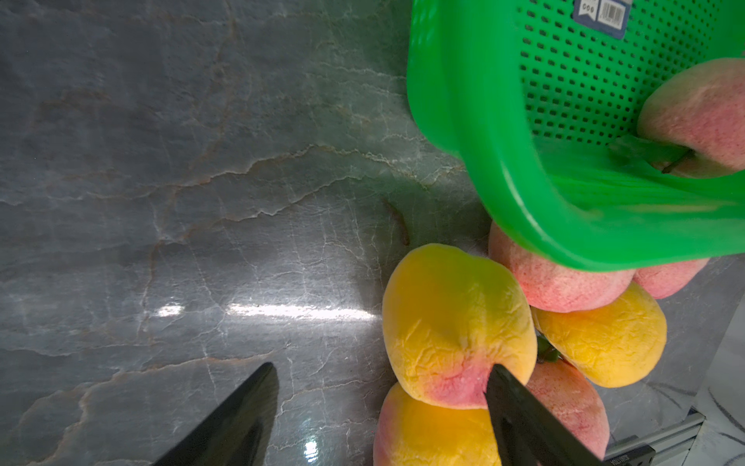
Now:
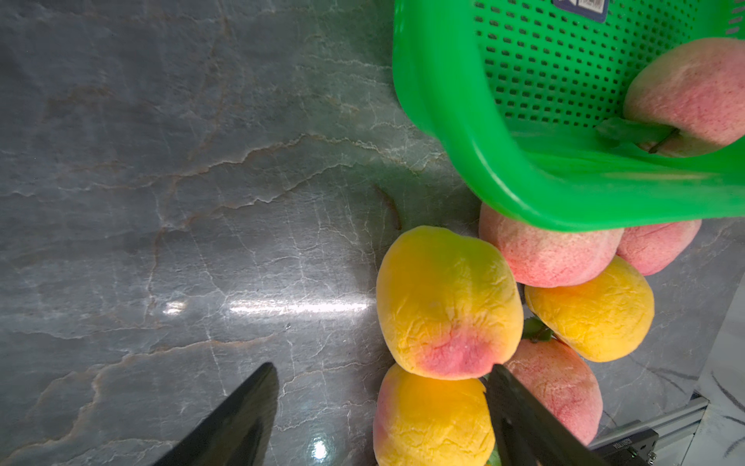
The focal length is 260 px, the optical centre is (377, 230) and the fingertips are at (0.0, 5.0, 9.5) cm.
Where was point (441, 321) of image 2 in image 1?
[453, 351]
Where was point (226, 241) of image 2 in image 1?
[226, 255]
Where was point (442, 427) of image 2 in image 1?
[448, 457]
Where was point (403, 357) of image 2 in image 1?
[411, 385]
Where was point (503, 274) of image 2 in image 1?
[518, 301]
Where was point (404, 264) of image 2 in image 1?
[413, 286]
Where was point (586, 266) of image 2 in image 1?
[602, 293]
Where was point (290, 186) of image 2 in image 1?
[296, 199]
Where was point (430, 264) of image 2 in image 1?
[441, 288]
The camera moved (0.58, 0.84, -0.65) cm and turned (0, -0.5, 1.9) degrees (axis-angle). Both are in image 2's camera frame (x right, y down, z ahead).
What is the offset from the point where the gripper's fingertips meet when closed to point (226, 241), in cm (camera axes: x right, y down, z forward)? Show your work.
Same point in image 1: (226, 255)
Lens distortion: small
With the camera's turn undone = (226, 255) rotated by (0, 0.5, -1.9) degrees = (230, 260)
Disparity in y = 260 - 241 = 19 px
Pixels from centre = 260 - 230 = 30 px
Depth = (focal length * move down - pixels from centre * move ahead) / disparity = (260 * 0.84 - 30 * (-0.65)) / 19 = (218.4 - (-19.5)) / 19 = 237.9 / 19 = 12.5 cm
Right of the camera = (x - centre x) * depth / focal length = (226 - 377) * 12.5 / 260 = -7.3 cm
Down from the camera = (y - centre y) * depth / focal length = (241 - 230) * 12.5 / 260 = 0.5 cm
Offset = (right, down, depth) - fingertips = (-7.3, 0.5, 12.5) - (0.0, 5.0, 9.5) = (-7.3, -4.5, 3.0) cm
Is that point where the fingertips would close? no
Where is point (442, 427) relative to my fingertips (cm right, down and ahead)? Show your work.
Same point in image 1: (448, 457)
Lens distortion: small
With the camera's turn undone = (448, 457) rotated by (0, 0.5, -1.9) degrees = (458, 455)
Disparity in y = 455 - 427 = 28 px
Pixels from centre = 455 - 230 = 225 px
Depth = (focal length * move down - pixels from centre * move ahead) / disparity = (260 * 0.84 - 225 * (-0.65)) / 28 = (218.4 - (-146.25)) / 28 = 364.65 / 28 = 13.0 cm
Right of the camera ~ 3.2 cm
Down from the camera ~ 9.2 cm
Offset = (right, down, depth) - fingertips = (3.2, 9.2, 13.0) - (0.0, 5.0, 9.5) = (3.2, 4.2, 3.5) cm
Is that point where the fingertips would close? no
